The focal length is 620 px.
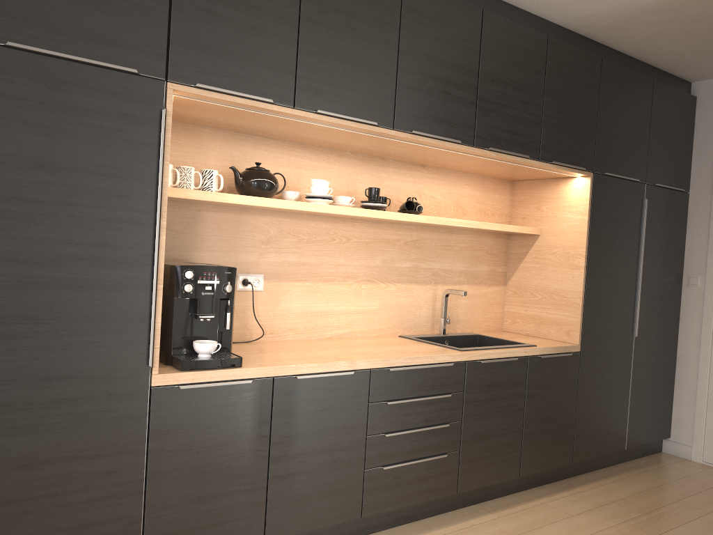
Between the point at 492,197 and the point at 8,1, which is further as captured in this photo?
the point at 492,197

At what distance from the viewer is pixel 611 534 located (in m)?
3.09

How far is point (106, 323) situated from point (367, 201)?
5.10 feet

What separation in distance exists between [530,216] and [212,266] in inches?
94.3

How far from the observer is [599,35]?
367 cm

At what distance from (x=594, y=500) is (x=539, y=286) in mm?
1308

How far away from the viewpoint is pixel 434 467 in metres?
3.09

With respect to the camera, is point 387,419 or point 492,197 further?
point 492,197

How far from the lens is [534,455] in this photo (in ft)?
11.7

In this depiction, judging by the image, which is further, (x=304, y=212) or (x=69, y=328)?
(x=304, y=212)

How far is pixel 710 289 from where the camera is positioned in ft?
14.1

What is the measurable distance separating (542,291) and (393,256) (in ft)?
3.53

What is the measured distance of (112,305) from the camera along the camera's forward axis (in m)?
2.12

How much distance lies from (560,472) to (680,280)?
67.5 inches

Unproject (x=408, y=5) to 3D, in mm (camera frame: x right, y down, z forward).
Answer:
(236, -1191, 2813)

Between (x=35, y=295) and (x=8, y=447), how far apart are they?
487 millimetres

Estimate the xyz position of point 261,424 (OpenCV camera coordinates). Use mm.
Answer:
(-384, 635, 2496)

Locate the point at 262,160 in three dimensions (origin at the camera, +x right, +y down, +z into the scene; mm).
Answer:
(-471, -533, 3081)

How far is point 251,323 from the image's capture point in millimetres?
3099

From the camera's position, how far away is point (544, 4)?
10.7ft

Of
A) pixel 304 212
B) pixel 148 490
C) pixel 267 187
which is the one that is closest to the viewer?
pixel 148 490

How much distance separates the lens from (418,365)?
2999mm

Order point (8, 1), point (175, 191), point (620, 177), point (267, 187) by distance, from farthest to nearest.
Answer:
point (620, 177), point (267, 187), point (175, 191), point (8, 1)
